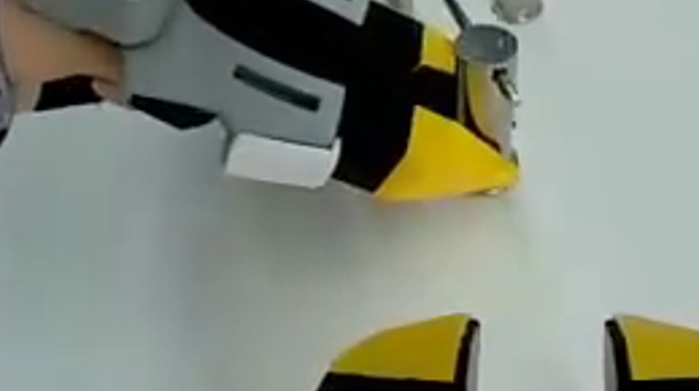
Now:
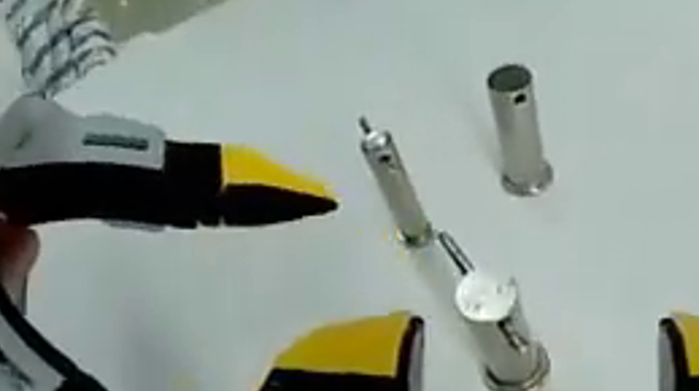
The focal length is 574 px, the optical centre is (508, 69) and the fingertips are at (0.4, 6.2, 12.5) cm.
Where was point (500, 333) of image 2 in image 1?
[492, 77]
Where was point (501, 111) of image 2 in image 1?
out of view
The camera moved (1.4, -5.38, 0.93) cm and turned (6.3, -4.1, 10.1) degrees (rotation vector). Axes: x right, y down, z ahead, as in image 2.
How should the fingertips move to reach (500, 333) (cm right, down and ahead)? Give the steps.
In image 1: (492, 77)
Lens distortion: too large to triangulate
Depth ≈ 16.0 cm
Right of the camera ≈ -0.2 cm
Down from the camera ≈ 7.9 cm
Offset = (right, down, depth) − fingertips = (-0.2, 7.9, 16.0) − (0.4, 6.2, 12.5) = (-0.6, 1.7, 3.5) cm
Between the fingers? no
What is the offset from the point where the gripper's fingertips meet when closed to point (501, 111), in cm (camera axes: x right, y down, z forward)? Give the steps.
In image 1: out of view, so can't triangulate
Depth ≈ 24.4 cm
Right of the camera = (x − centre x) × depth / focal length = (501 − 508) × 24.4 / 574 = -0.3 cm
Down from the camera = (y − centre y) × depth / focal length = (111 − 69) × 24.4 / 574 = 1.8 cm
Offset = (right, down, depth) − fingertips = (-0.3, 1.8, 24.4) − (0.4, 6.2, 12.5) = (-0.7, -4.4, 11.9) cm
Between the fingers? no
